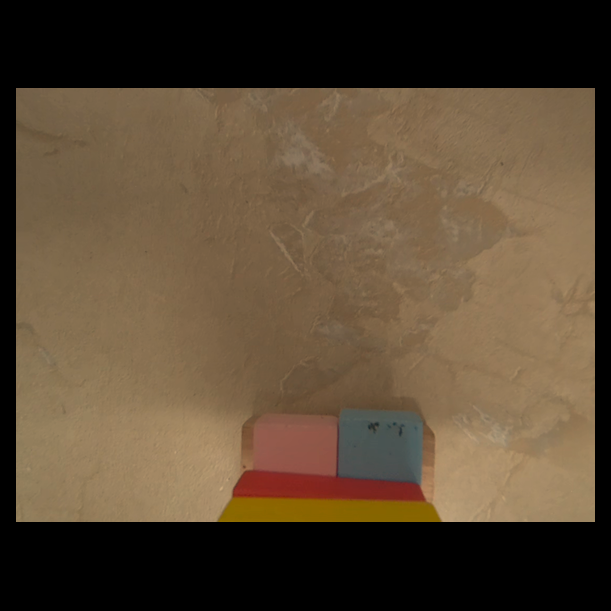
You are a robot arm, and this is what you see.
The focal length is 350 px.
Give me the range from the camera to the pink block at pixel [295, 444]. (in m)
0.120 metres

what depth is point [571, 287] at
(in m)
0.139 metres

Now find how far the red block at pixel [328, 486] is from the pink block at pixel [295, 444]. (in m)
0.017 metres

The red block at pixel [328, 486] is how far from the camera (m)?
0.110 metres

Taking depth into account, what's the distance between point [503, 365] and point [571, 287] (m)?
0.041 metres

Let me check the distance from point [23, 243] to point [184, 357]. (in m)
0.087 metres

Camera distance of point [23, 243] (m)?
0.170 metres

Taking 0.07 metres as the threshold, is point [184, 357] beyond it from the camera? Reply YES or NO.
YES

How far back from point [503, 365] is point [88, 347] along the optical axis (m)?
0.023 metres

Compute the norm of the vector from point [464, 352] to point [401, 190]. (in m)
0.069 metres

